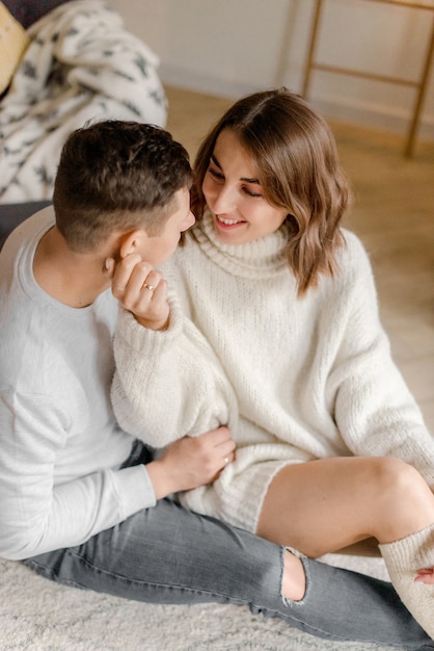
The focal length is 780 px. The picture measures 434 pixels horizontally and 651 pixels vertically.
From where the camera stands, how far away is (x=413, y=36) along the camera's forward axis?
355 cm

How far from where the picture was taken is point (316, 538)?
1348 mm

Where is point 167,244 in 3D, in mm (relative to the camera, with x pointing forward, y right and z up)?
(1116, -71, 115)

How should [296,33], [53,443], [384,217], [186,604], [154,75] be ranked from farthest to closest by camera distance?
[296,33] > [384,217] > [154,75] > [186,604] > [53,443]

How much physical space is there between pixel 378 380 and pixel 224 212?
0.42 m

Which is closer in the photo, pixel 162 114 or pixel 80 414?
pixel 80 414

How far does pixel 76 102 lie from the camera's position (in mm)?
2244

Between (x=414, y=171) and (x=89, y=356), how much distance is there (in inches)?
100

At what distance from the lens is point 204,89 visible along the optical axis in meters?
3.95

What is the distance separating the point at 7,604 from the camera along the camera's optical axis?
138cm

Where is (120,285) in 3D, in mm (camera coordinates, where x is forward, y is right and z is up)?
(1068, -131, 55)

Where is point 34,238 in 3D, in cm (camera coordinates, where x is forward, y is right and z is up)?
(115, -27, 13)

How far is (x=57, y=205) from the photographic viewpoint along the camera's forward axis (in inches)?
41.8

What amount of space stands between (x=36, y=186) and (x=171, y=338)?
3.51 feet

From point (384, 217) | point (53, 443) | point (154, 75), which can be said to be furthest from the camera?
point (384, 217)

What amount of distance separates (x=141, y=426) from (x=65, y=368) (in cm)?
19

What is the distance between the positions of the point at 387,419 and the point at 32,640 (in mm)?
721

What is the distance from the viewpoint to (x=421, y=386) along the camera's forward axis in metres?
2.10

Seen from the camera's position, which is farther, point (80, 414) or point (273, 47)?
point (273, 47)

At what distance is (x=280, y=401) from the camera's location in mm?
1456

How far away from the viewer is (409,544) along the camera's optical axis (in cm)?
126

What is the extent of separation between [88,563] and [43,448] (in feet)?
0.90

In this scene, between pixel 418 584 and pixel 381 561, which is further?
pixel 381 561
